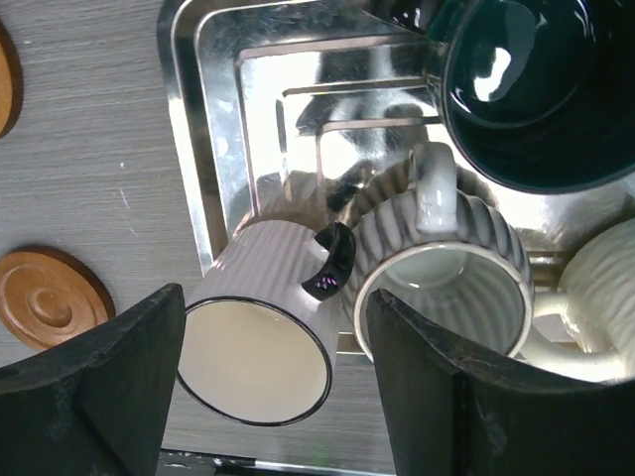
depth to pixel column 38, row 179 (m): 0.30
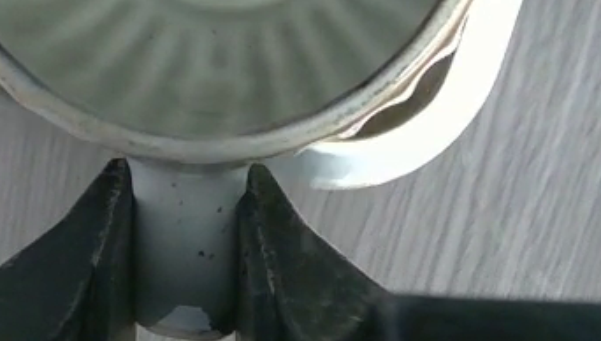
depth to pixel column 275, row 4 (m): 0.13
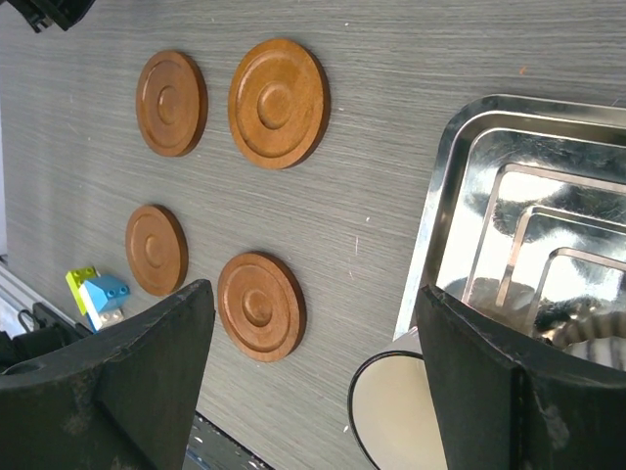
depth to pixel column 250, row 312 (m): 0.43
